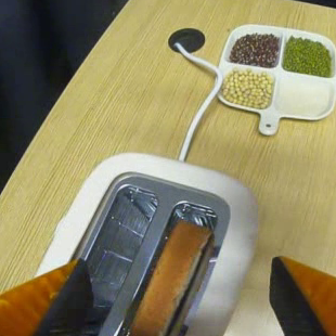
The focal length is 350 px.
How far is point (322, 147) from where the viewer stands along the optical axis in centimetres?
39.9

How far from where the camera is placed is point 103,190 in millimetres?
241

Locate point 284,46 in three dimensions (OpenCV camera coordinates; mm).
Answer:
(167, -196, 459)

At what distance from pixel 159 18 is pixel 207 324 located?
0.54m

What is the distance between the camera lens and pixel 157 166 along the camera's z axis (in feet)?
0.78

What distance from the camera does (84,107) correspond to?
48.9 cm

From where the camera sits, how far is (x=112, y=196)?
0.782ft

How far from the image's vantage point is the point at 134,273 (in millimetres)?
213

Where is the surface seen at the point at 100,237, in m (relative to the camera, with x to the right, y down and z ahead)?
(-0.045, 0.054, 0.229)

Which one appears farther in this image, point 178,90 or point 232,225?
point 178,90

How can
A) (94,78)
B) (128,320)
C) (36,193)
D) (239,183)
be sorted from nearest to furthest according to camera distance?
1. (128,320)
2. (239,183)
3. (36,193)
4. (94,78)

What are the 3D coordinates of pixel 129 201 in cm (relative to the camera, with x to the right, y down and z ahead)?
(-2.6, 2.6, 23.6)

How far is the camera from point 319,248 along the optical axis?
1.148ft

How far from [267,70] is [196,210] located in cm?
30.1

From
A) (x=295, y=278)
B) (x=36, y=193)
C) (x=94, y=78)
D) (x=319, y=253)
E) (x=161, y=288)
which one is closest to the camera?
(x=295, y=278)

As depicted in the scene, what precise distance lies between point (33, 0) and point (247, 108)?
0.62 metres

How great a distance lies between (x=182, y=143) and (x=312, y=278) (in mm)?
323

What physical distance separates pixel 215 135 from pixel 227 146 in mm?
24

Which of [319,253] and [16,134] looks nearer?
[319,253]

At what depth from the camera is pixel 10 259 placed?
40.5 centimetres

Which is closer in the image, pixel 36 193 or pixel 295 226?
pixel 295 226

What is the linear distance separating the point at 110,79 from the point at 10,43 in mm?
426

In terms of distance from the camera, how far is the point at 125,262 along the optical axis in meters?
0.22
